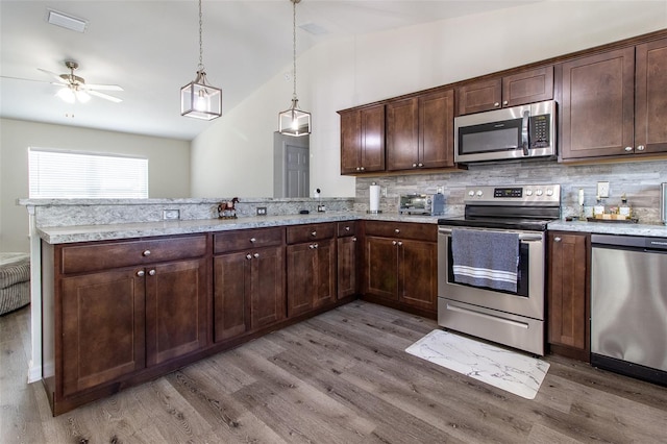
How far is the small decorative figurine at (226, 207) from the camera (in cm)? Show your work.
Edge pixels: (216, 208), (236, 208)
Actual size ≈ 17.5 cm
Size in the image = 236 − 216 = 20 px
Focal length ≈ 330 px
Depth = focal length × actual size ÷ size in the image = 330 × 17.5 ÷ 20 = 288.8 cm
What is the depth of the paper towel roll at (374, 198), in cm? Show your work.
Edge pixels: (374, 183), (374, 213)
Actual size ≈ 35.1 cm
Size in the image = 213 − 183 = 30 px
Depth = focal length × actual size ÷ size in the image = 330 × 35.1 ÷ 30 = 386.1 cm
